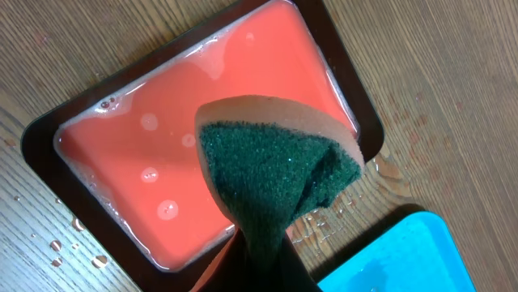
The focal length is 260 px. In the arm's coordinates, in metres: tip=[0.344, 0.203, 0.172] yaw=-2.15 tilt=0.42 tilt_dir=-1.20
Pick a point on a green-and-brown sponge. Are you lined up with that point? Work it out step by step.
Green-and-brown sponge: at (275, 175)
Where the gripper would land: (257, 239)
Offset right in the image ≈ 0.001 m
Offset up in the image ≈ 0.027 m
Image right, in the arm's axes = (cos(yaw), sin(yaw)) = (cos(-2.15), sin(-2.15)) = (-0.547, -0.837)
Image up, in the arm's axes = (-sin(yaw), cos(yaw)) = (0.837, -0.547)
Move = offset right × image right + offset up × image up = 0.001 × (-0.547, -0.837) + 0.027 × (0.837, -0.547) = (0.022, -0.016) m
New position = tip + move = (0.344, 0.203) + (0.022, -0.016) = (0.366, 0.187) m
Length of the move = √(0.022² + (-0.016)²) = 0.027 m
Lined up (within 0.02 m)? 0.027 ≥ 0.02, so no
